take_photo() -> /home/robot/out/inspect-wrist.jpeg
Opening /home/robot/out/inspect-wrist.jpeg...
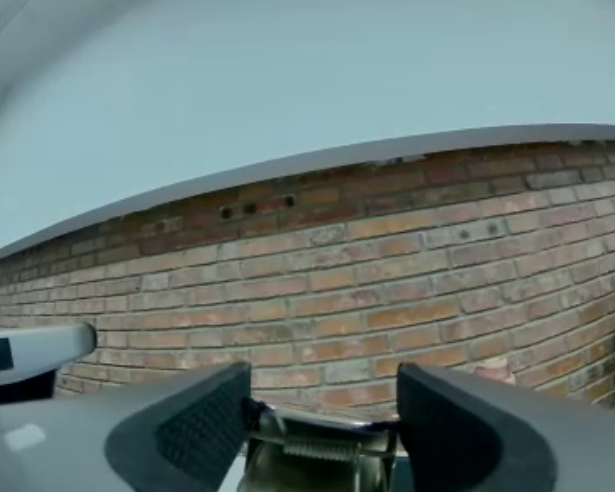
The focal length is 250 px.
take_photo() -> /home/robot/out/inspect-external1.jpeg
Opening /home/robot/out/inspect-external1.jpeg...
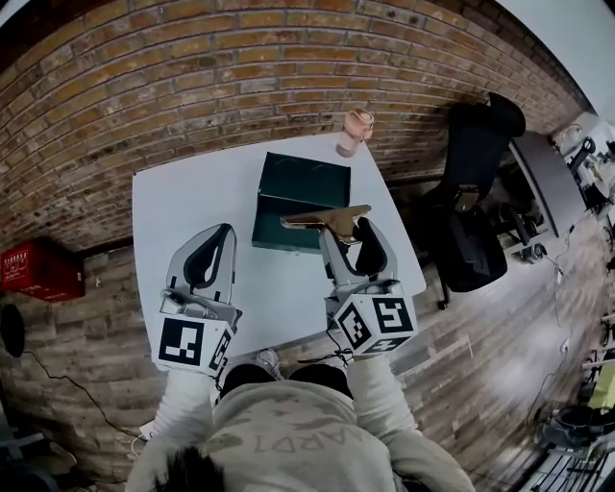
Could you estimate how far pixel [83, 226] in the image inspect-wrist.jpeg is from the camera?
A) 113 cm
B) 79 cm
B
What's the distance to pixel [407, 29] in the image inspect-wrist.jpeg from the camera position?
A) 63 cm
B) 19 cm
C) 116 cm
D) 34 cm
A
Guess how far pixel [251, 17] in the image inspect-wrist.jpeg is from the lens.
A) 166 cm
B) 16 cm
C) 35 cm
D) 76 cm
D
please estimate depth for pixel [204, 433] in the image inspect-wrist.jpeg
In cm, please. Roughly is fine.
6 cm
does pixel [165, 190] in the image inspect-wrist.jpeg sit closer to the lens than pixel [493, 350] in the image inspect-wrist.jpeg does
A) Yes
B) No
B
